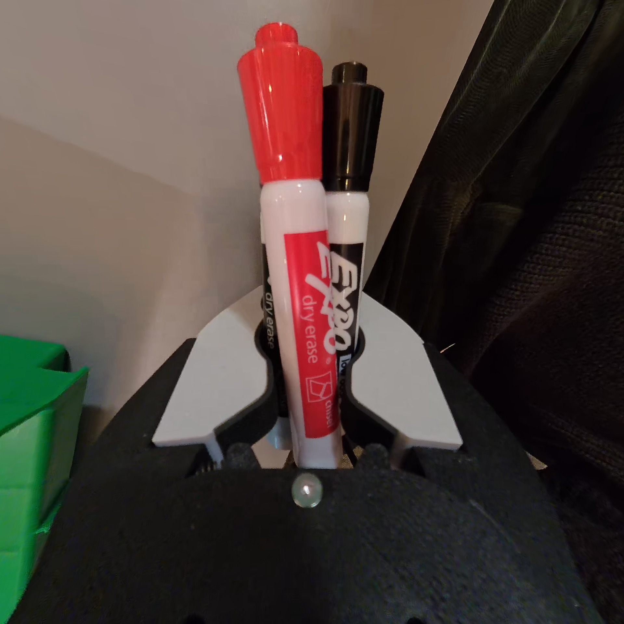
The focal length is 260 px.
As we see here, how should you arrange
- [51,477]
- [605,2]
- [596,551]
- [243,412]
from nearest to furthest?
[243,412], [51,477], [596,551], [605,2]

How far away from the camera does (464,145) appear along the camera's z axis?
0.198m

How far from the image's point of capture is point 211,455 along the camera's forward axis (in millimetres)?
64

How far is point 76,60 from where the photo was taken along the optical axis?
0.098 m

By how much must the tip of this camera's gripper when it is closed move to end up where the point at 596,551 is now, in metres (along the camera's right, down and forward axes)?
(0.179, 0.158, 0.019)

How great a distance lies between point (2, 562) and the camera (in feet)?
0.329

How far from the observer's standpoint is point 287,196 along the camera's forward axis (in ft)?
0.187

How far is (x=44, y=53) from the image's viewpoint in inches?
3.73

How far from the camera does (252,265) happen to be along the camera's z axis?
0.141 meters

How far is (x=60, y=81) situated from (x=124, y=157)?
0.095ft

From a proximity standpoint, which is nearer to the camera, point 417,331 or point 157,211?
point 157,211

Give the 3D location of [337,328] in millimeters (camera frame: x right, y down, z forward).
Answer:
(8, 5, 82)

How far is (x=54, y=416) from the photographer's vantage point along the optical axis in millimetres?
92

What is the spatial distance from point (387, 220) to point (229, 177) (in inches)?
3.49

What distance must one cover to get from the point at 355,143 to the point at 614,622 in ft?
0.908

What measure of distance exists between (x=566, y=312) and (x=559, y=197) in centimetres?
7.7

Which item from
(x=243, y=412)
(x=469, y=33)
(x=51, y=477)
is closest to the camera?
(x=243, y=412)

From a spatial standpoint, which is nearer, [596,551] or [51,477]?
[51,477]

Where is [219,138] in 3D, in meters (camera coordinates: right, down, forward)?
(-0.041, -0.078, 0.118)

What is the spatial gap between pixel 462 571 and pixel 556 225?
20.2 centimetres

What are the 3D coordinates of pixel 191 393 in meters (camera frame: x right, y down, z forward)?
(-0.034, 0.023, 0.074)

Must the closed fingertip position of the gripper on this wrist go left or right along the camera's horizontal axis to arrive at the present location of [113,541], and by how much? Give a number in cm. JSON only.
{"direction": "left", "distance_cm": 3.2}

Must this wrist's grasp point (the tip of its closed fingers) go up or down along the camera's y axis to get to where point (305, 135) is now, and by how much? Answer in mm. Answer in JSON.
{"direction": "up", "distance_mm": 28}

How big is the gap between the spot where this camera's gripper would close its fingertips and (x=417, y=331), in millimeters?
143

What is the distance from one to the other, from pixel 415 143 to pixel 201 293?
0.464 feet

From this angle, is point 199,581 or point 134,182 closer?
point 199,581

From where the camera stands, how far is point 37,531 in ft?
0.337
